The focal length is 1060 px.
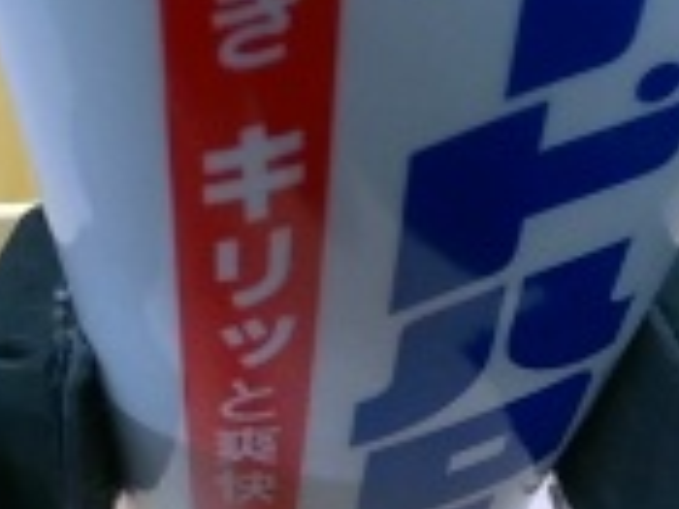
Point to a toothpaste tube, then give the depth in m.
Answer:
(390, 94), 0.051 m

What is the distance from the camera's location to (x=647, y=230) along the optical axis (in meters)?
0.067

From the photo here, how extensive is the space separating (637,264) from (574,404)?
0.053 feet

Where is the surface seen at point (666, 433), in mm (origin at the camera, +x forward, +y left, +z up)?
(82, -24, -13)

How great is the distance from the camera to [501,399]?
7.6 centimetres

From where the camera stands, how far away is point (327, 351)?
0.065 metres

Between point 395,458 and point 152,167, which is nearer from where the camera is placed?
point 152,167

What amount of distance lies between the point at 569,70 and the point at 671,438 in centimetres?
3.8

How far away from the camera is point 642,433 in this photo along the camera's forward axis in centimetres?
8.5

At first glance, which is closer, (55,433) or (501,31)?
(501,31)

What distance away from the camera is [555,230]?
0.063 metres

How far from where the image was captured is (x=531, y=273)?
0.066 meters

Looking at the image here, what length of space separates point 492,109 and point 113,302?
0.087 feet

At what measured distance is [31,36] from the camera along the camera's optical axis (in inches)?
1.95

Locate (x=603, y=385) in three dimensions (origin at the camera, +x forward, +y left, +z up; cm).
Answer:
(8.7, -2.1, -1.0)

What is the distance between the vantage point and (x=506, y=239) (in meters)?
0.062
